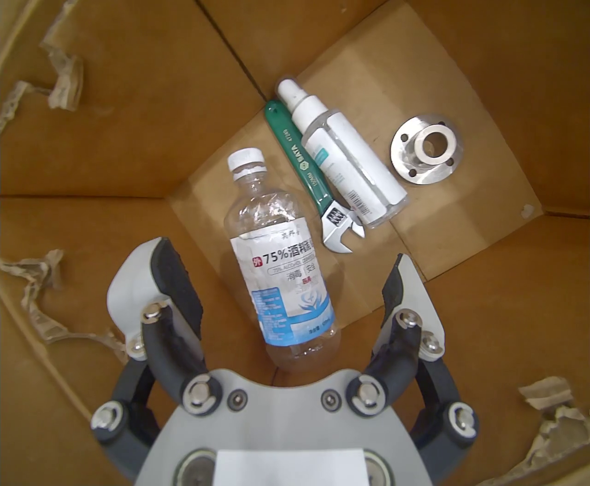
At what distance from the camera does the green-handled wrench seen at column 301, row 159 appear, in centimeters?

The depth is 19.8 centimeters.

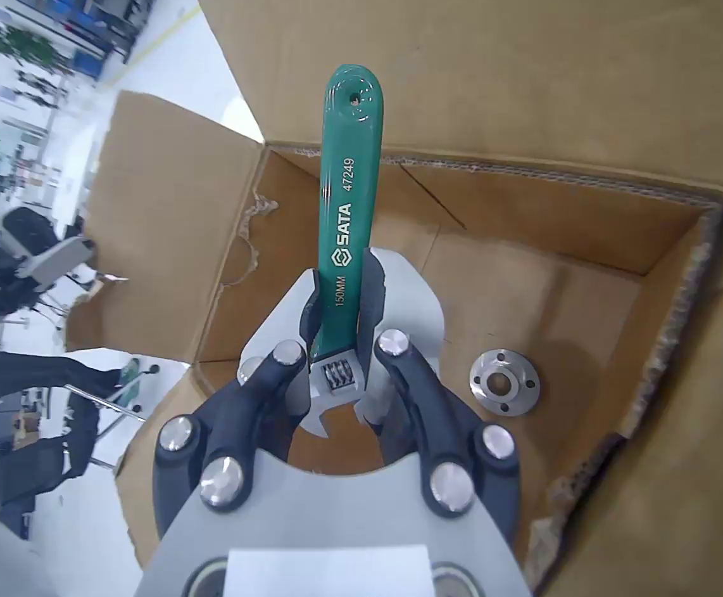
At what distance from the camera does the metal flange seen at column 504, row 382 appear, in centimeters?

The depth is 27.2 centimeters.

